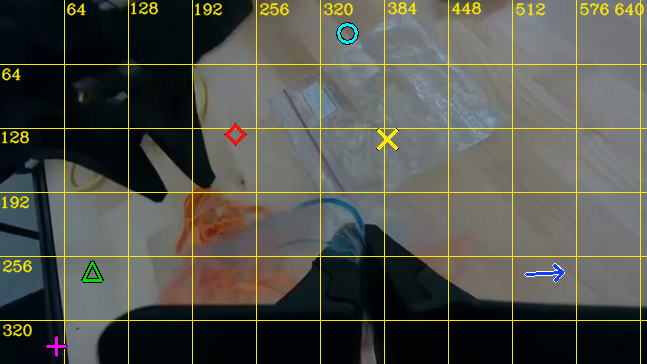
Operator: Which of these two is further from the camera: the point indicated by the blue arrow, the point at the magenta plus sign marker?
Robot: point at the magenta plus sign marker
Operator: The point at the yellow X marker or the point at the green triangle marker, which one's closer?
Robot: point at the yellow X marker
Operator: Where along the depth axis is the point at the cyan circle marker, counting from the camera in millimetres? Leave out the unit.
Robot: 355
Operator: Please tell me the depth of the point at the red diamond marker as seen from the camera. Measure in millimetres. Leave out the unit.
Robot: 356
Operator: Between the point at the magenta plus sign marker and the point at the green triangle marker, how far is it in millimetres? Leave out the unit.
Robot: 78
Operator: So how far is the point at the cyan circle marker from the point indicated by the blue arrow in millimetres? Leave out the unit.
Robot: 296
